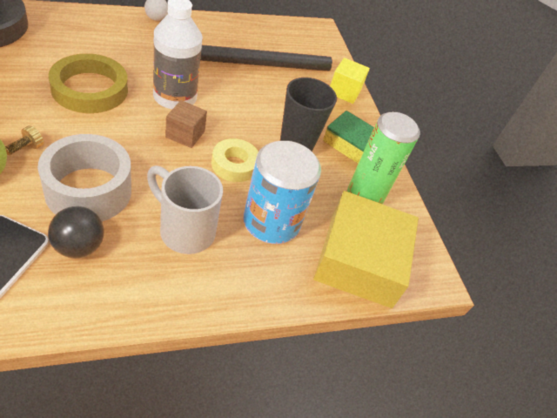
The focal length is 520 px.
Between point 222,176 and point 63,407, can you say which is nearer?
point 222,176

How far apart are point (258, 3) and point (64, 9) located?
2015 millimetres

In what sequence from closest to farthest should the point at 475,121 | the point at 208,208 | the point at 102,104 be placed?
the point at 208,208
the point at 102,104
the point at 475,121

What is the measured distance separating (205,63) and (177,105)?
0.562ft

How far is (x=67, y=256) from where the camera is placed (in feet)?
1.795

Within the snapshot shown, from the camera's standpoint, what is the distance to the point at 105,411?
4.276 feet

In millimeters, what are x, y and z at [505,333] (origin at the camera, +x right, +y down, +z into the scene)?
(740, 405, 1690)

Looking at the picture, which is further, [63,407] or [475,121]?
[475,121]

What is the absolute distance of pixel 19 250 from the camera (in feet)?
1.822

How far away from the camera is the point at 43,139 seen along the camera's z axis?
2.204 feet

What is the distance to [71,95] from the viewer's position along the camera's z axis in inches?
27.53

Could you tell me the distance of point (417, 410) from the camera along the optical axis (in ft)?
4.802

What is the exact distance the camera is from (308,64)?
868mm

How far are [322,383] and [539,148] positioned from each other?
4.686 feet

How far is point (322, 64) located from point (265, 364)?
0.911 metres

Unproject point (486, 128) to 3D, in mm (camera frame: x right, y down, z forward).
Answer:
(965, -373, 2397)

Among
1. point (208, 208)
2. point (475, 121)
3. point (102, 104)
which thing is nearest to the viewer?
point (208, 208)

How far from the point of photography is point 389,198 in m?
0.725

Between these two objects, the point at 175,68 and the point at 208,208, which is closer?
the point at 208,208

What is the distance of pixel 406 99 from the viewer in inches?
95.26

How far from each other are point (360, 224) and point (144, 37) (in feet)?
1.644

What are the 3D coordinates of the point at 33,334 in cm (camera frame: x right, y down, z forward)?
(-24.1, 12.4, 50.9)

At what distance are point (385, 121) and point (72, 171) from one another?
0.390 metres
